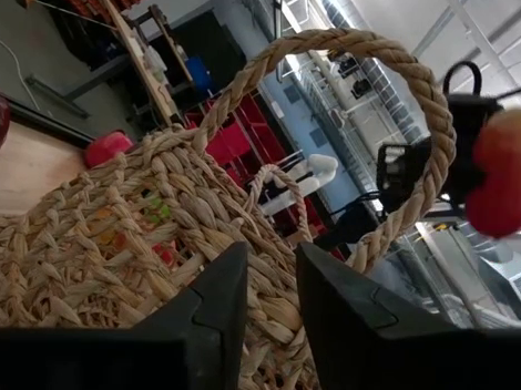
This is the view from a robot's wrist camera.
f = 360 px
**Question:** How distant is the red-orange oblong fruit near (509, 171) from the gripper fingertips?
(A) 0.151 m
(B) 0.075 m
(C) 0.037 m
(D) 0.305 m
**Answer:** D

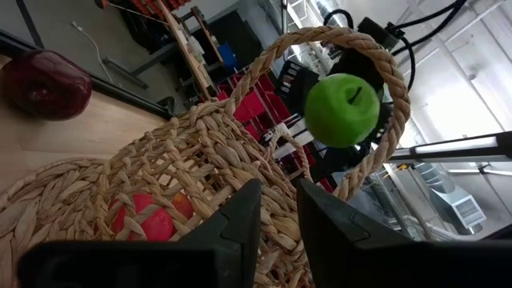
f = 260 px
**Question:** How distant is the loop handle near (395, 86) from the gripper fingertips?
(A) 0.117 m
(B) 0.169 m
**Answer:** A

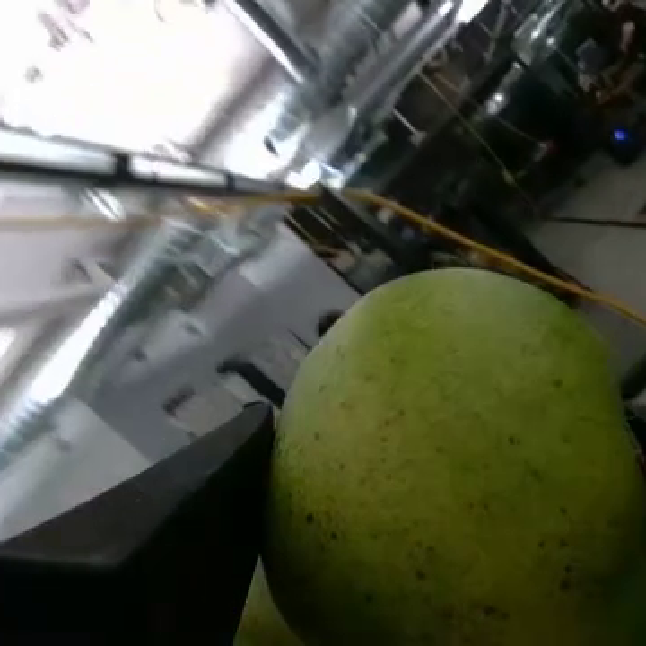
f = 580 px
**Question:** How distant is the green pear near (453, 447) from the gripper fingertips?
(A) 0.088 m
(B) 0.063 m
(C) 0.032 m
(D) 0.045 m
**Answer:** C

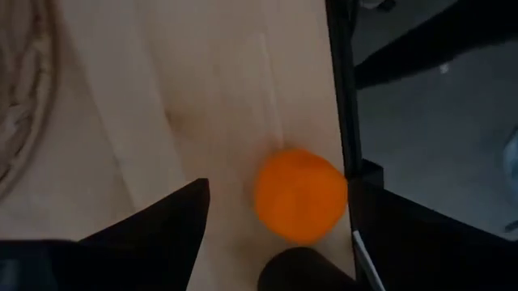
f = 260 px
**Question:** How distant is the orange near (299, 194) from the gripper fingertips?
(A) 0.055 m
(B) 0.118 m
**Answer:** B

